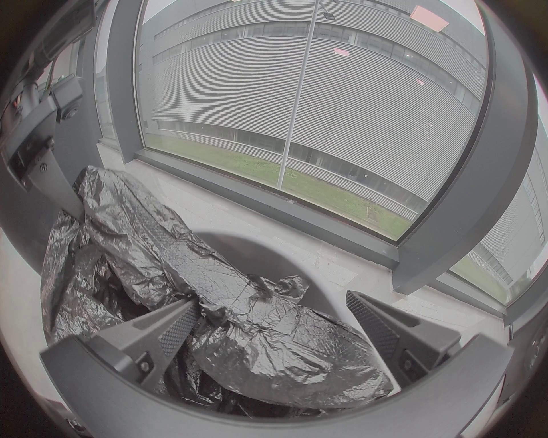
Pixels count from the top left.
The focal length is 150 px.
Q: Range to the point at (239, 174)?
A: Roughly 53.7 cm from the viewpoint.
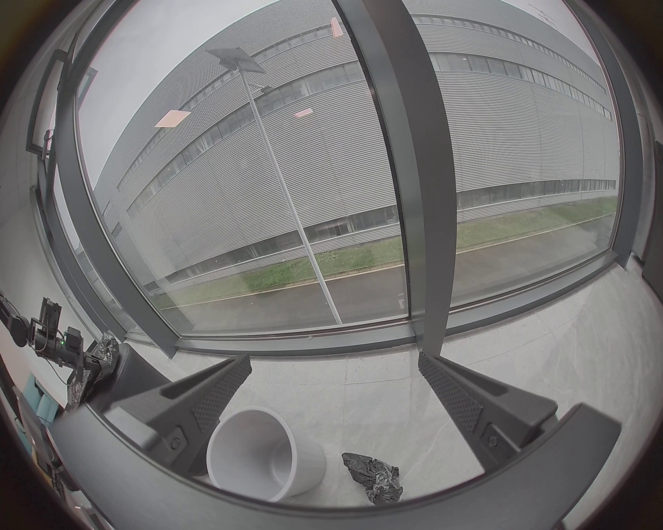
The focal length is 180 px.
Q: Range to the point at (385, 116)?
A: Roughly 28.9 cm from the viewpoint.
